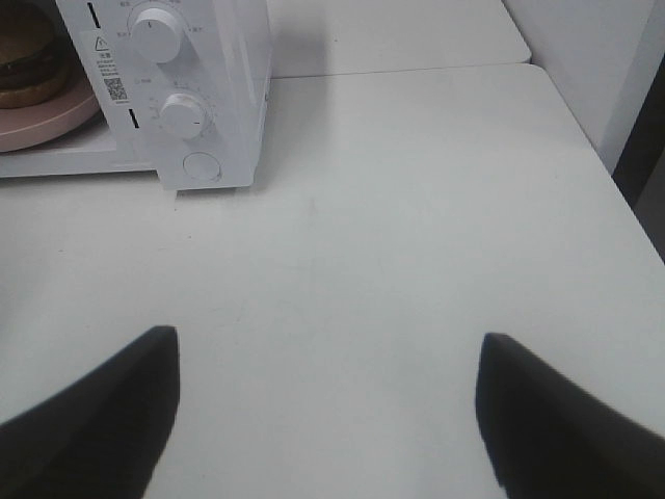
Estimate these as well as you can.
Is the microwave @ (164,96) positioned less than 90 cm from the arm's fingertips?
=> yes
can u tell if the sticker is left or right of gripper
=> left
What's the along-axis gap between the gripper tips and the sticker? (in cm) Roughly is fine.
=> ~34 cm
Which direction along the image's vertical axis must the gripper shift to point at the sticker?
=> up
